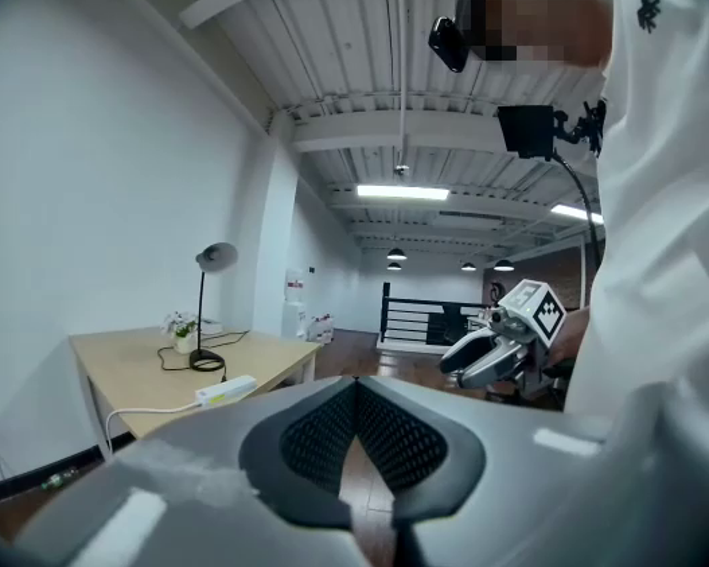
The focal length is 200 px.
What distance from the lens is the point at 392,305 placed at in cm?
366.6

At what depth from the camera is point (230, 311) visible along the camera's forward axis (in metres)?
1.619

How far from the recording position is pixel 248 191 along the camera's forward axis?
1643mm

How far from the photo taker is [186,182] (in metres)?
1.037

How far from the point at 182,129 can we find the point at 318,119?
1.384m

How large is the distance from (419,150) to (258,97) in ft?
6.145

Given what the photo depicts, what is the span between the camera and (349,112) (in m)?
1.706

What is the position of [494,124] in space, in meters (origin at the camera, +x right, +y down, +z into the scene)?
(1.362, -1.490, 1.410)

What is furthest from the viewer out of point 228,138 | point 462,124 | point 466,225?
point 466,225

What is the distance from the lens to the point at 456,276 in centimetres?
416.4

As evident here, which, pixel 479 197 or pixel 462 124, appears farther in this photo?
pixel 479 197

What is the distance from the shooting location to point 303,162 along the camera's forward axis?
2.376 metres

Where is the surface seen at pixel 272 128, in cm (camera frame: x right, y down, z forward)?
(-82.1, -156.3, 163.9)

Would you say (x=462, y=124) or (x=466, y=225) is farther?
(x=466, y=225)

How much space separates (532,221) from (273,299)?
174.96 inches

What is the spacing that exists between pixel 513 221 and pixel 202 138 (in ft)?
15.297

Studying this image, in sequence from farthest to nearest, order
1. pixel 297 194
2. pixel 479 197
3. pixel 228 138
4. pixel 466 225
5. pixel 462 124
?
1. pixel 466 225
2. pixel 479 197
3. pixel 297 194
4. pixel 462 124
5. pixel 228 138

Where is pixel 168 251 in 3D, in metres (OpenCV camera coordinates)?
(-1.189, -0.193, 1.010)

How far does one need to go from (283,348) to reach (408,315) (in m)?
2.785

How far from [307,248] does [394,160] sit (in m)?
1.762

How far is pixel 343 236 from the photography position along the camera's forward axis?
4.365m

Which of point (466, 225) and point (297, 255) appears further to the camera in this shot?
point (466, 225)

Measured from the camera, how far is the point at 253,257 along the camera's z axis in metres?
1.597
